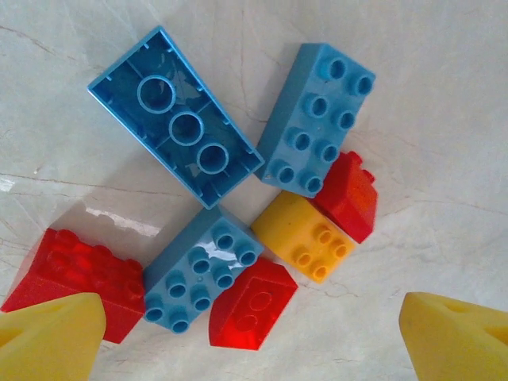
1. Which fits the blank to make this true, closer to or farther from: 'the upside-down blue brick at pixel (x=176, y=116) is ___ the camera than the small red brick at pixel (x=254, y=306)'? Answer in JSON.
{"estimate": "closer to"}
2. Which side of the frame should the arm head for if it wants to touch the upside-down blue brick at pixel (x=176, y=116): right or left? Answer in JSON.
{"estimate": "left"}
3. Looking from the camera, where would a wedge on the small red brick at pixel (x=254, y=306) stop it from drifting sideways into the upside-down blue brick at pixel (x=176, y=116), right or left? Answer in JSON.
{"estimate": "left"}
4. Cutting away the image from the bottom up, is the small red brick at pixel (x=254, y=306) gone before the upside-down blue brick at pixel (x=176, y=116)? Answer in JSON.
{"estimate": "yes"}
